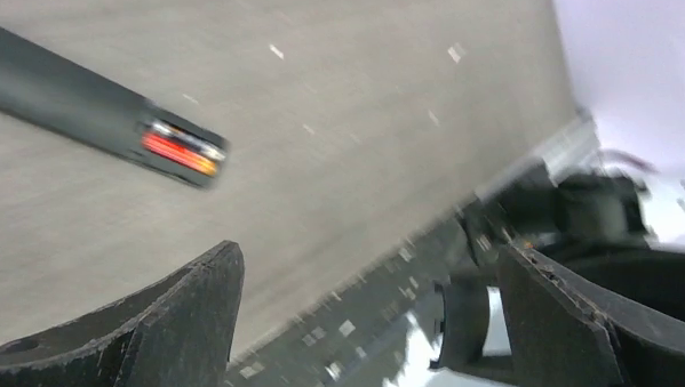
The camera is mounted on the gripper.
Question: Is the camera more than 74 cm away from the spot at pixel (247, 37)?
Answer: No.

